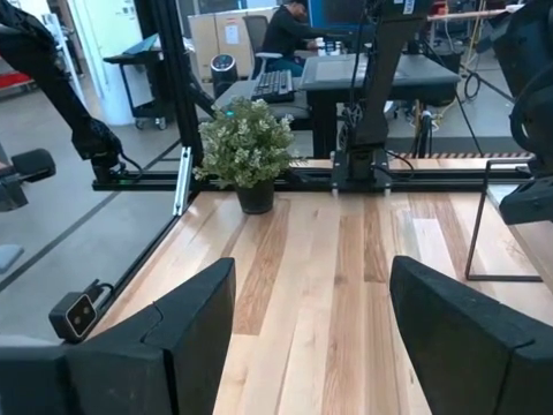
depth to point (250, 224) = 726 mm
lens-to-point (50, 121) distance = 4923 mm
greater camera distance (point (331, 187), point (394, 342)) = point (331, 187)
